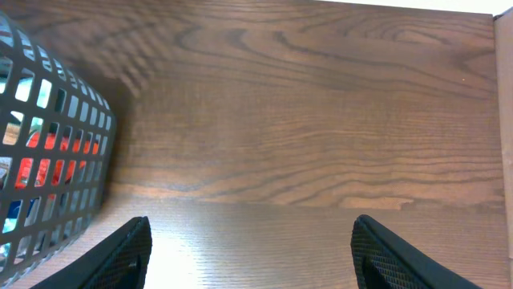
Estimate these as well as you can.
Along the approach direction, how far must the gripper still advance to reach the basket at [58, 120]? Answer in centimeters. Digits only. 18.0
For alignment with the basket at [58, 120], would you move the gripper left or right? left
